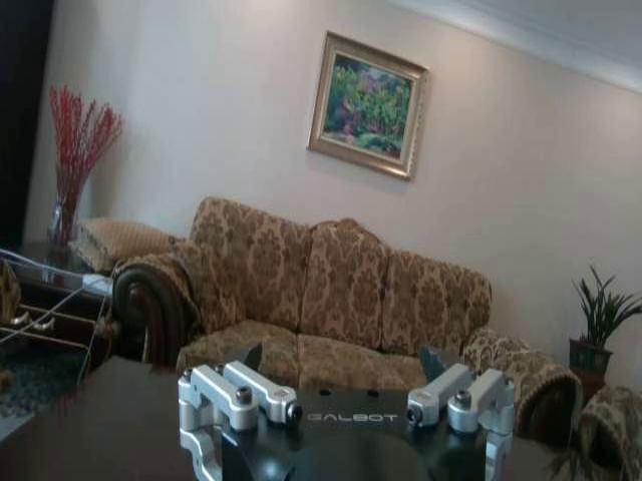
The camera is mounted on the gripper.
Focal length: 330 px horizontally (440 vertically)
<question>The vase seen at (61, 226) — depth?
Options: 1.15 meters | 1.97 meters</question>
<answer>1.97 meters</answer>
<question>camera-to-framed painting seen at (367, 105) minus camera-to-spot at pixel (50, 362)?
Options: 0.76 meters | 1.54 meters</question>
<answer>0.76 meters</answer>
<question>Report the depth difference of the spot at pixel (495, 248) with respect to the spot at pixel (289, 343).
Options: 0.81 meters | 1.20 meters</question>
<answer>0.81 meters</answer>
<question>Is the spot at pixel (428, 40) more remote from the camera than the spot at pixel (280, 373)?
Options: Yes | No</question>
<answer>Yes</answer>
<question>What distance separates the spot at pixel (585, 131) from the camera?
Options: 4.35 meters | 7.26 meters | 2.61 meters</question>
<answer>2.61 meters</answer>
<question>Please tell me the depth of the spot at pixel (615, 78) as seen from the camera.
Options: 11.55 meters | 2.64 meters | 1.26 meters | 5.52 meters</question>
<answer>2.64 meters</answer>
